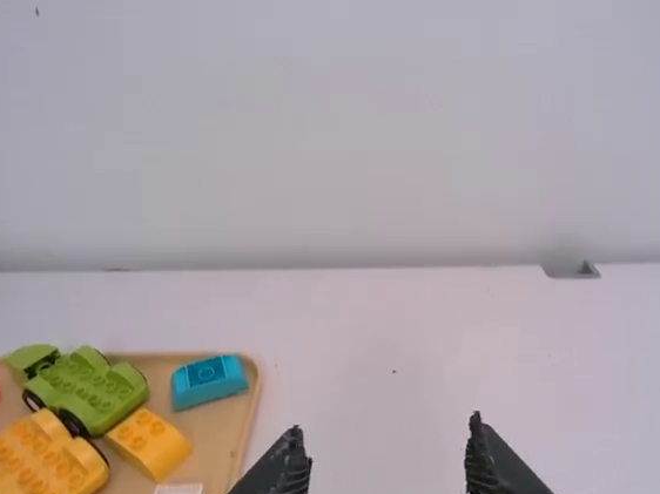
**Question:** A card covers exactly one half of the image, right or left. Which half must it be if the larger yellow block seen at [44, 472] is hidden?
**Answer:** left

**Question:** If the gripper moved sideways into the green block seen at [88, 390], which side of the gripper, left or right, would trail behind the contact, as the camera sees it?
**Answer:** right

